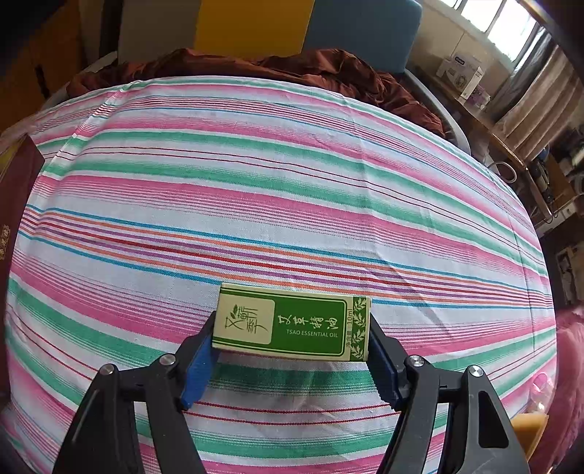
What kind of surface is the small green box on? A striped, multicoloured cloth
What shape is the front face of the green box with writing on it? A rectangle
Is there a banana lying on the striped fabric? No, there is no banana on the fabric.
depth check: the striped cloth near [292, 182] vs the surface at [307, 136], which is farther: surface at [307, 136]
